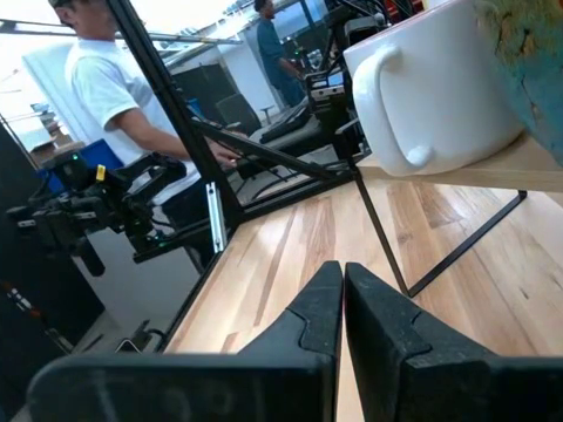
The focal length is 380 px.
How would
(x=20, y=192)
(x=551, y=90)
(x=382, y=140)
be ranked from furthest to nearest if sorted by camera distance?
1. (x=20, y=192)
2. (x=382, y=140)
3. (x=551, y=90)

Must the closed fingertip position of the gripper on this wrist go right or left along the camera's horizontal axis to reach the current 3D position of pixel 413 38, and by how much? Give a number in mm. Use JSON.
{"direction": "right", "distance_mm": 54}

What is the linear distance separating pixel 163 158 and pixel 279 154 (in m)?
0.47

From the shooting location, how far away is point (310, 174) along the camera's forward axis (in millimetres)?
815

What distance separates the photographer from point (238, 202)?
88.2 centimetres

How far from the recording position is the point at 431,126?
0.22 metres

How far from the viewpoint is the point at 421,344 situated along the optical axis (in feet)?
0.20

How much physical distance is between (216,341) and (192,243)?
48.9 cm

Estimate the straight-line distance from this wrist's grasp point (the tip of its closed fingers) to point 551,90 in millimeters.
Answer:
122

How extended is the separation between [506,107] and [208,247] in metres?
0.79

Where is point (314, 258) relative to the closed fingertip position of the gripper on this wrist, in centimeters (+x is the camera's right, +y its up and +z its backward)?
(3.2, -5.1, -45.1)

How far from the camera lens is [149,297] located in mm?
2602

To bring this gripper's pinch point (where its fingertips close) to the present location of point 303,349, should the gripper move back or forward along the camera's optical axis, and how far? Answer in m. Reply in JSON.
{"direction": "back", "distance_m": 0.049}

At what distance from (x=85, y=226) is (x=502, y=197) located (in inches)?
28.55

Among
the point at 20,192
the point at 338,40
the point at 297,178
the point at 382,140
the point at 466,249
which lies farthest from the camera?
the point at 20,192

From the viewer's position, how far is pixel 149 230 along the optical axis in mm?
957

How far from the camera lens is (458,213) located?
453 mm

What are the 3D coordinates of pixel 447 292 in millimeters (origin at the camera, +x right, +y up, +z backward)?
(151, -74, -334)

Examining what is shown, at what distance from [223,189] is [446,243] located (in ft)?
1.79

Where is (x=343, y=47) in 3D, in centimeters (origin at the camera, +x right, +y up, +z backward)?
(9.7, 25.6, -58.9)

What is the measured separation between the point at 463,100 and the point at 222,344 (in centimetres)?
37.8

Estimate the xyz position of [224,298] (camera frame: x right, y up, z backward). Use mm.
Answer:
(-83, -130, -573)

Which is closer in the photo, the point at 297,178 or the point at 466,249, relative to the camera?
the point at 466,249

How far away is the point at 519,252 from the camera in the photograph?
335 millimetres

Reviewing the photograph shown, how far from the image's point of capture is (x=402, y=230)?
486 mm

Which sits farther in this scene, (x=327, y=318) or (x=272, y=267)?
(x=272, y=267)
